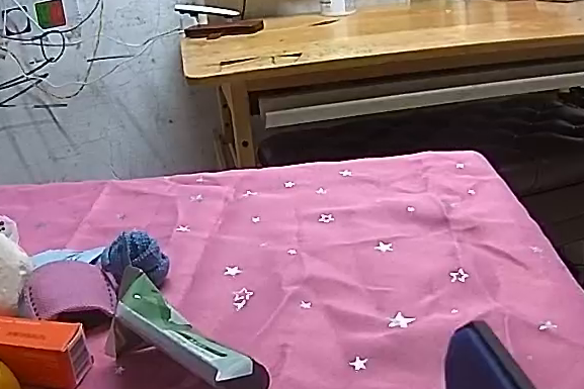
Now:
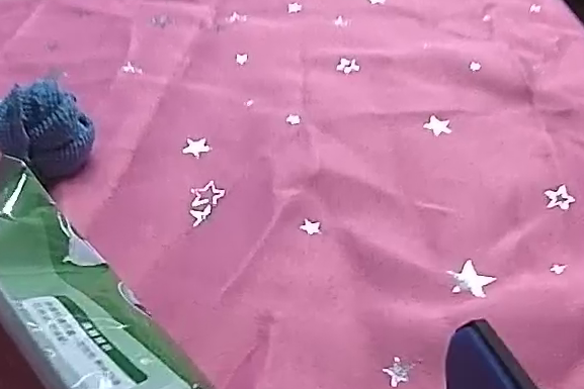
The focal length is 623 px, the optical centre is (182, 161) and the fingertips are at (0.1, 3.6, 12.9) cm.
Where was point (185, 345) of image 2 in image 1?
[244, 351]
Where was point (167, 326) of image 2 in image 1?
[228, 353]
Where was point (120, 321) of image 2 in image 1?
[210, 341]
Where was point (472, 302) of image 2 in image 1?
[401, 329]
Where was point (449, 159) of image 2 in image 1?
[391, 263]
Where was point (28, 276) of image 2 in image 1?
[156, 320]
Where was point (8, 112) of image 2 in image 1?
[118, 249]
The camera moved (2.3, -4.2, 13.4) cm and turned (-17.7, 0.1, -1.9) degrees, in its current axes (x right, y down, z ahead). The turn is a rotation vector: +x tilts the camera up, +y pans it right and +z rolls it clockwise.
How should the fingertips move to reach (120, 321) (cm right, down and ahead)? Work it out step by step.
Match in image 1: (210, 341)
Lens distortion: small
With the camera's turn undone = (210, 341) rotated by (17.7, -0.1, 1.9) degrees = (205, 145)
Shift in y = 145 - 321 = -176 px
Pixels from centre = 145 - 161 = -16 px
Depth = (focal length * move down - pixels from centre * move ahead) / shift = (623 * (-4.2) - (-16) * 13.4) / (-176) = (-2616.6 - (-214.4)) / (-176) = -2402.2 / (-176) = 13.6 cm
Right of the camera = (x - centre x) * depth / focal length = (120 - 182) * 13.6 / 623 = -1.4 cm
Down from the camera = (y - centre y) * depth / focal length = (321 - 161) * 13.6 / 623 = 3.5 cm
From the fingertips = (right, down, depth) - fingertips = (-1.4, 3.5, 13.6) - (0.1, 3.6, 12.9) = (-1.5, -0.1, 0.7) cm
Would closing now pinch that exact spot? maybe
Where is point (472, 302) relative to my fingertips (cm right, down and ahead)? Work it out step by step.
Match in image 1: (401, 329)
Lens distortion: large, but it has little effect on this depth
With the camera's turn undone = (401, 329) rotated by (17.7, -0.1, 1.9) degrees = (390, 139)
Shift in y = 139 - 302 = -163 px
Pixels from centre = 139 - 161 = -22 px
Depth = (focal length * move down - pixels from centre * move ahead) / shift = (623 * (-4.2) - (-22) * 13.4) / (-163) = (-2616.6 - (-294.8)) / (-163) = -2321.8 / (-163) = 14.2 cm
Right of the camera ~ 7.3 cm
Down from the camera ~ 3.6 cm
From the fingertips = (right, down, depth) - fingertips = (7.3, 3.6, 14.2) - (0.1, 3.6, 12.9) = (7.2, 0.0, 1.3) cm
Would closing now pinch that exact spot? no
